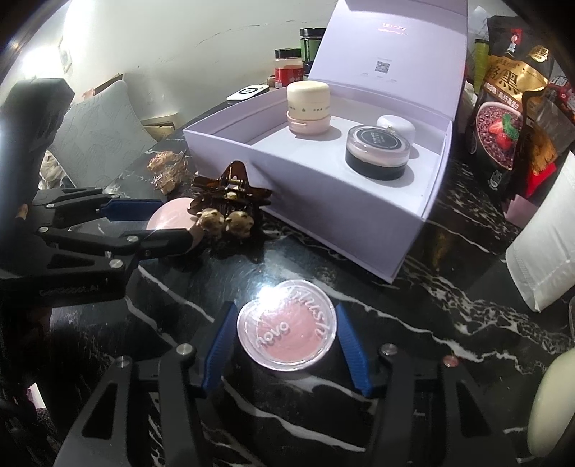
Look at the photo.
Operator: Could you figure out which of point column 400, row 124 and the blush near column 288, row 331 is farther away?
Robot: point column 400, row 124
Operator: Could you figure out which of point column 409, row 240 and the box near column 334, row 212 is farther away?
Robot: the box near column 334, row 212
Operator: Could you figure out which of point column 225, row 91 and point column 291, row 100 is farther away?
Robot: point column 225, row 91
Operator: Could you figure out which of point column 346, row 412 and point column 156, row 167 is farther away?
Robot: point column 156, row 167
